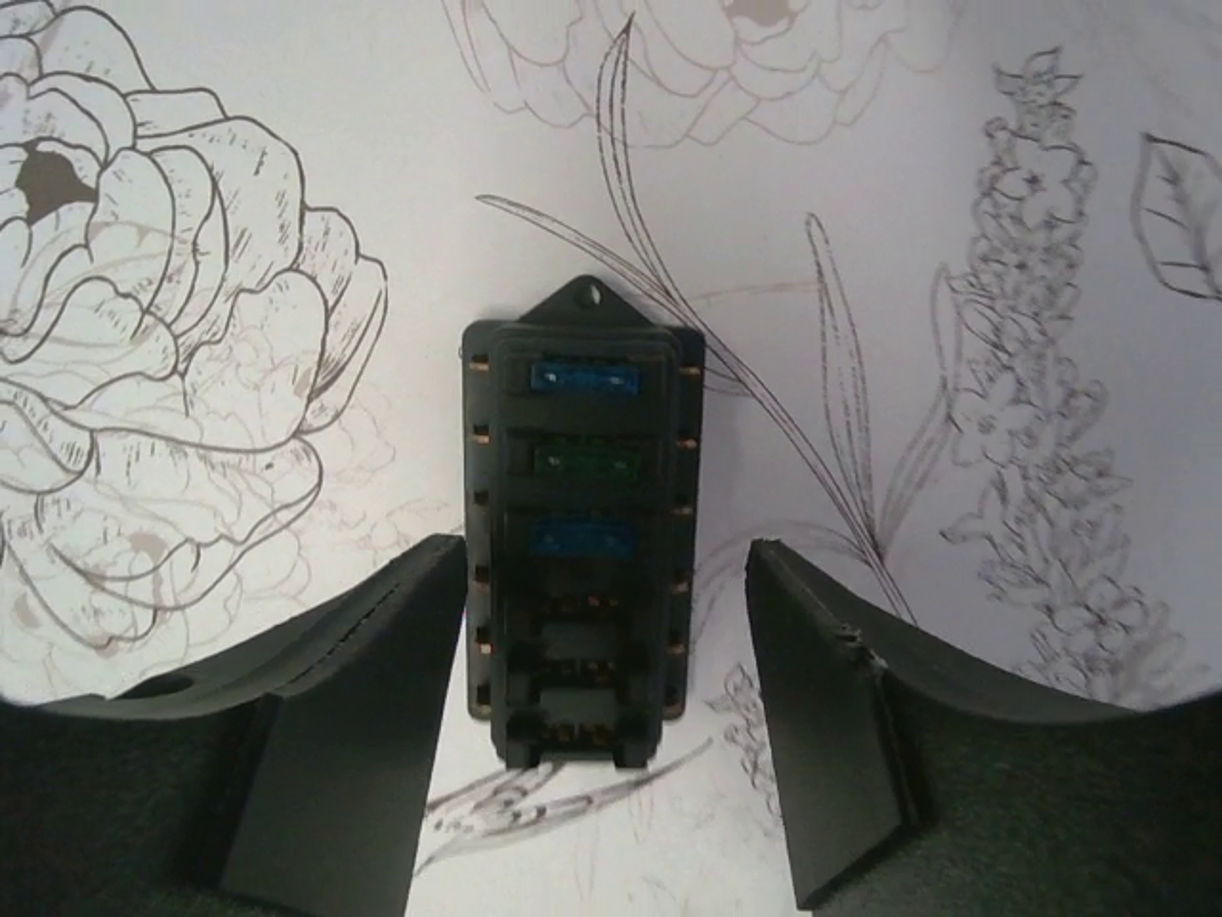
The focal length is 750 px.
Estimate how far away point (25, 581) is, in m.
0.176
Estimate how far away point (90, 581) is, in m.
0.176
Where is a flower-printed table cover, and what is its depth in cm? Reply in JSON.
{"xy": [930, 218], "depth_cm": 16.6}
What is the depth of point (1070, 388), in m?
0.176
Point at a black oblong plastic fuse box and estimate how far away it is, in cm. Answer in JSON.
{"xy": [583, 392], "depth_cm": 14.7}
